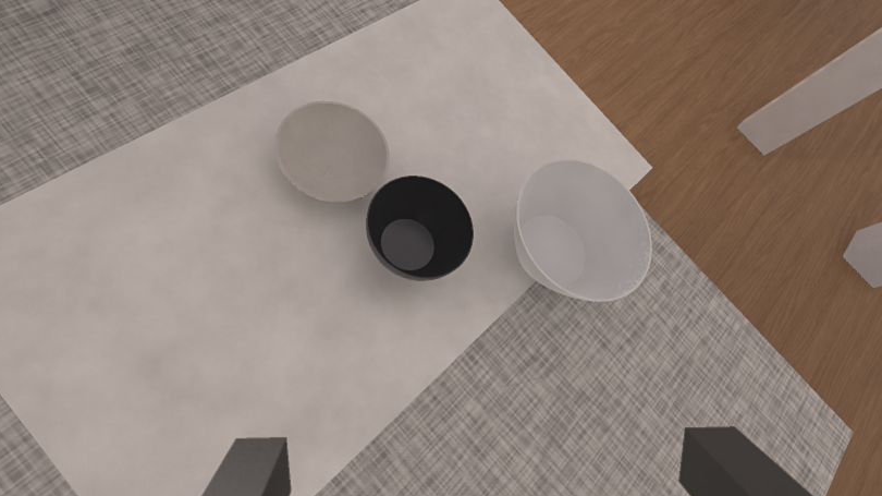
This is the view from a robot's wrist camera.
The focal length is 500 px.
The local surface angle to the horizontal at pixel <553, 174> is 67°.
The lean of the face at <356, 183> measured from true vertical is 58°.
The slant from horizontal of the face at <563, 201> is 61°.
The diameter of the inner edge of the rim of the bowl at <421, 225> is 9.5 cm.
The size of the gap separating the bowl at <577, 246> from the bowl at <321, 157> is 12.4 cm.
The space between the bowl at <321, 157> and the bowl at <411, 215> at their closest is 1.2 cm.
